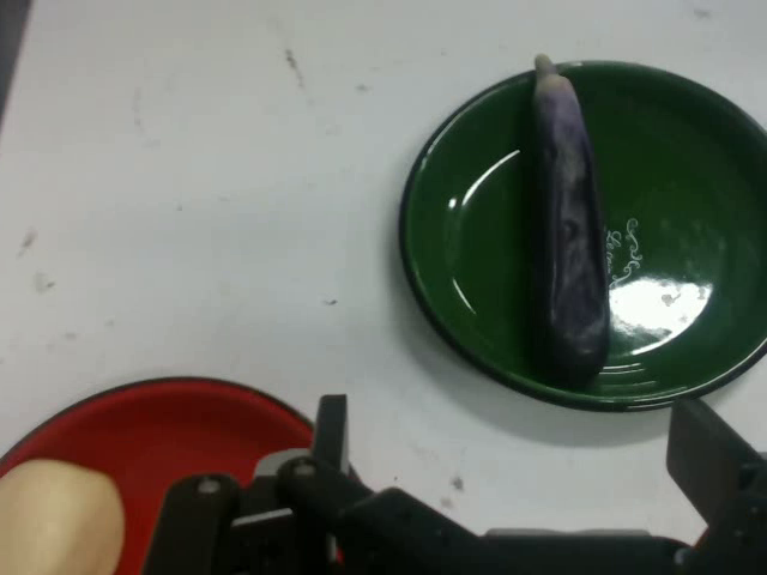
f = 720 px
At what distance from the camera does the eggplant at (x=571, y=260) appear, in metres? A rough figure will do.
Approximately 0.40 m.

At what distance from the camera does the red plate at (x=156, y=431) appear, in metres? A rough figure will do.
Approximately 0.41 m.

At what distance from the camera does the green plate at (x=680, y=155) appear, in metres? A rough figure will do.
Approximately 0.46 m.

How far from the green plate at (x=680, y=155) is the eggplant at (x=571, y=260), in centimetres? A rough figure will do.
Close to 12 cm.

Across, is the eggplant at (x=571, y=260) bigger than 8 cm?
No

